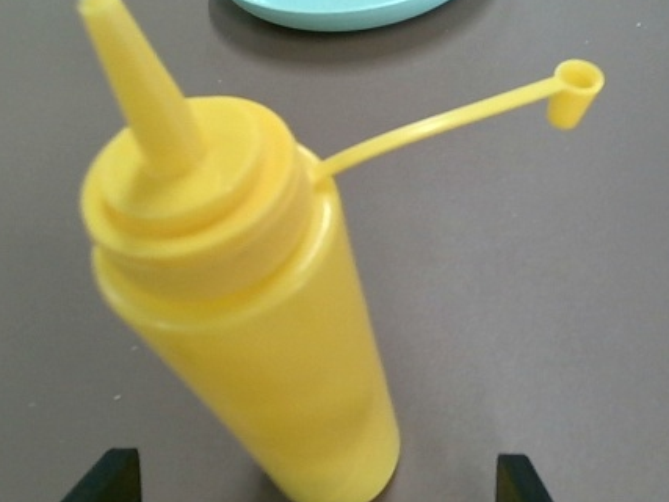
**How far is the spot at (169, 236) from me, looking through this camera? Report lengths in centimeters. Just the number.**
9.2

**The spot at (514, 281) closer than 50 centimeters to the lens? Yes or no?**
yes

**please estimate depth for the spot at (585, 178)
Report lengths in centimeters. Just the number.**
27.4

**How far away from the viewer does the spot at (353, 203) sit? Report lengths in centimeters. Just the number.**
28.7

**I'd like the distance from the camera to the spot at (86, 43). Report lengths in centimeters. Just the number.**
40.5

**The spot at (514, 281) and the spot at (188, 36): distance? Report lengths in centimeters. Just the number.**
26.6

**Give me the direct distance from the spot at (86, 43) to the spot at (169, 236). Report lengths in centimeters. Just the number.**
36.8

**the depth at the spot at (552, 487)? Report lengths in centimeters. Just the number.**
20.0

